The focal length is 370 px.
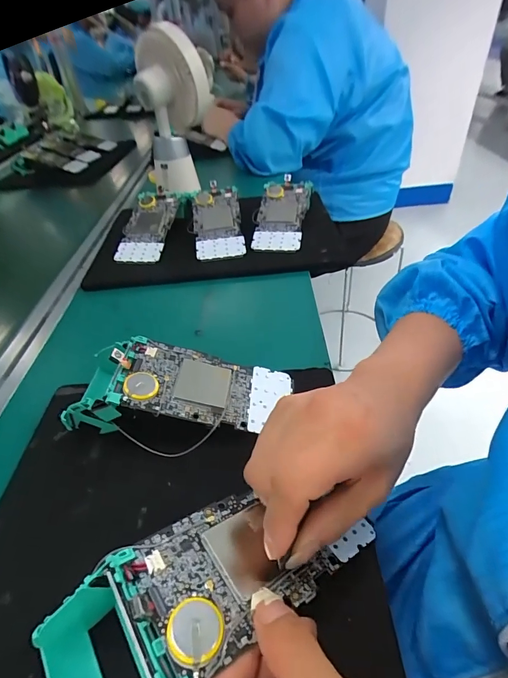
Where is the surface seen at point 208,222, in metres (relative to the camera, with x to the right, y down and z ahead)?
(-0.064, -0.164, 0.520)

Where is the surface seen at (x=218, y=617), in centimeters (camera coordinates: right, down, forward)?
(-1.6, 12.4, 16.6)

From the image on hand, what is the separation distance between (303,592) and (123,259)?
0.447 meters

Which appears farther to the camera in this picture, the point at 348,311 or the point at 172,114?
the point at 348,311

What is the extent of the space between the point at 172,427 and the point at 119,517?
0.066m

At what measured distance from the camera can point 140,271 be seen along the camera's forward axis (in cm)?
49.0

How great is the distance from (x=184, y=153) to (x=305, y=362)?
1.518 feet

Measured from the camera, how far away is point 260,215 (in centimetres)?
53.5

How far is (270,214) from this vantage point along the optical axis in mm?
531

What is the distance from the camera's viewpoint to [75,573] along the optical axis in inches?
8.68

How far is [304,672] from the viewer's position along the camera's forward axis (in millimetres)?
137

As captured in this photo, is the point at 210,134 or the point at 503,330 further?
the point at 210,134

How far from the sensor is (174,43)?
53.2 centimetres

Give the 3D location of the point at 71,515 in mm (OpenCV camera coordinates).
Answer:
(-121, 117, 247)

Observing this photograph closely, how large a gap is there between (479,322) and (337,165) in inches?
30.00

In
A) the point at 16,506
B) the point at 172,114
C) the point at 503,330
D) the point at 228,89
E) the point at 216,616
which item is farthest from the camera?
the point at 228,89

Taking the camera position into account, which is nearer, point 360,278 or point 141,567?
point 141,567

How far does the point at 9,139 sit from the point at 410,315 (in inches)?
60.99

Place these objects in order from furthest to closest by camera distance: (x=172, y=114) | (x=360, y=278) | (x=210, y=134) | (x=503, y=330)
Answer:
(x=360, y=278) > (x=210, y=134) > (x=172, y=114) > (x=503, y=330)

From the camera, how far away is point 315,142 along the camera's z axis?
0.824 meters

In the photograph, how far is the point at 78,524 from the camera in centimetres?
24.2

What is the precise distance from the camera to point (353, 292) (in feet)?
5.183

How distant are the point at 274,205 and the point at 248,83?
1.834m
